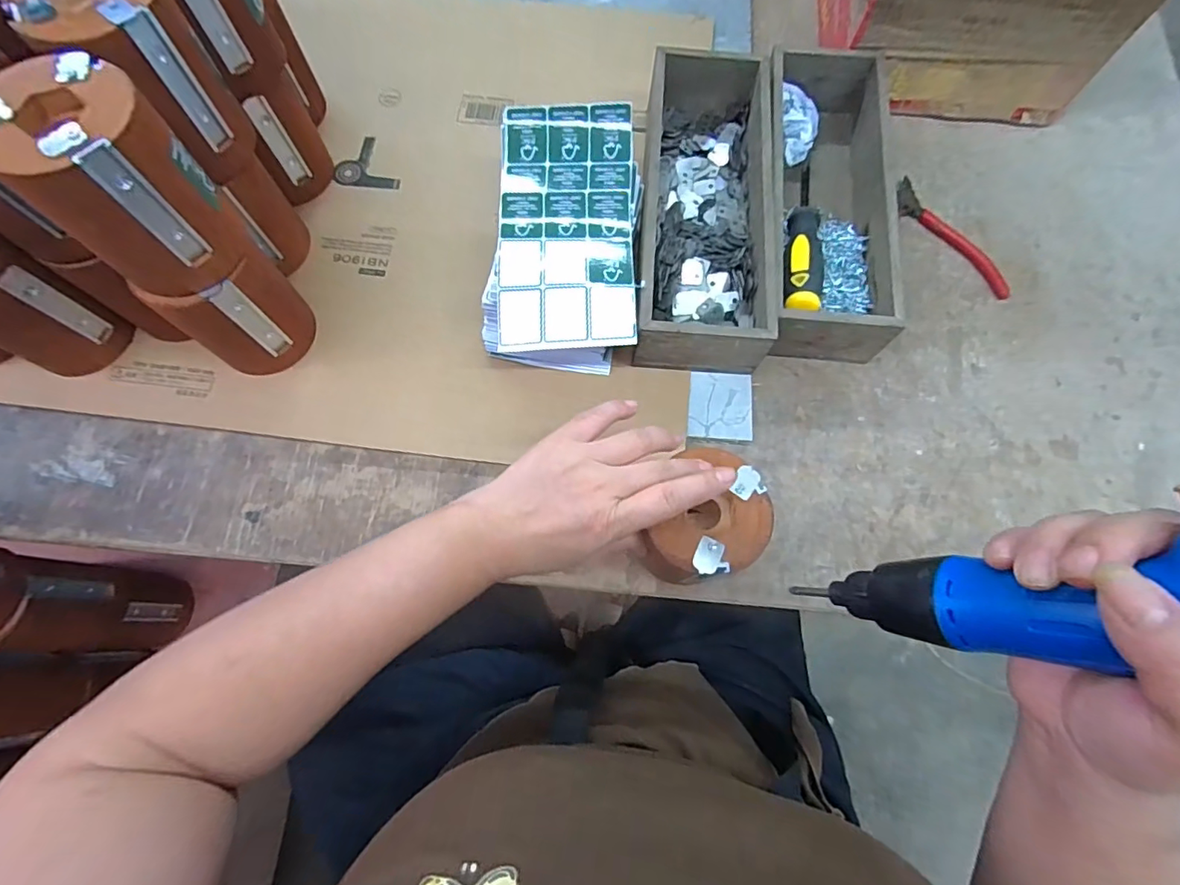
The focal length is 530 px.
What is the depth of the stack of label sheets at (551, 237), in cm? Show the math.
Edges: (565, 105), (558, 370)
Physical size: about 21.9 cm
Size in the image = sqrt((565 - 558)^2 + (370 - 105)^2) = 265 px
Depth = focal length * physical size / size in the image = 530 * 21.9 / 265 = 43.8 cm
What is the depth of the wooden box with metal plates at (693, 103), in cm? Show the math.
Edges: (721, 53), (703, 371)
Physical size: about 27.5 cm
Size in the image = sqrt((721 - 703)^2 + (371 - 53)^2) = 319 px
Depth = focal length * physical size / size in the image = 530 * 27.5 / 319 = 45.7 cm
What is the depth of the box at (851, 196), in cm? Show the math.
Edges: (839, 51), (837, 361)
Physical size: about 27.3 cm
Size in the image = sqrt((839 - 837)^2 + (361 - 51)^2) = 310 px
Depth = focal length * physical size / size in the image = 530 * 27.3 / 310 = 46.7 cm
